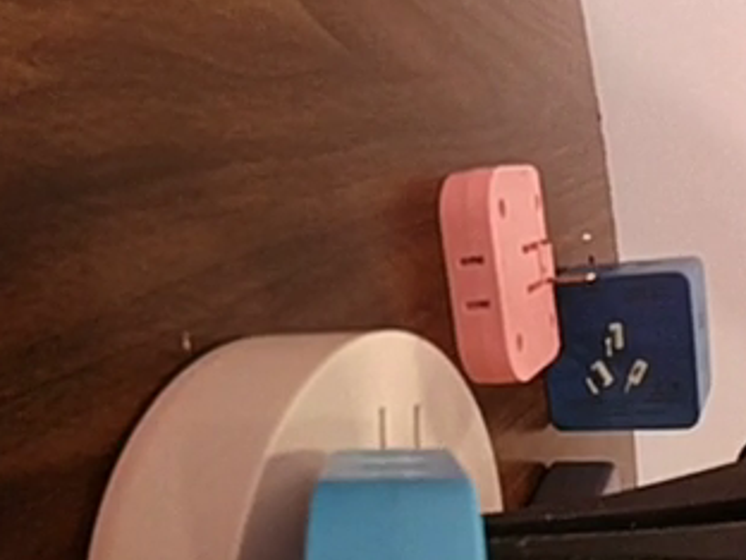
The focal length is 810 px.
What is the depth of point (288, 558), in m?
0.11
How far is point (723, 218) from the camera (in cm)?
47.0
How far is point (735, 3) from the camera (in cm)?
43.5
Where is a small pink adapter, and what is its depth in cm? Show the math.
Location: (496, 240)
Endpoints: (485, 167), (516, 381)
Apparent size = sqrt((516 - 485)**2 + (381 - 167)**2) = 216 px
Real size ~ 6.3 cm
Depth = focal length * real size / apparent size = 810 * 6.3 / 216 = 23.6 cm
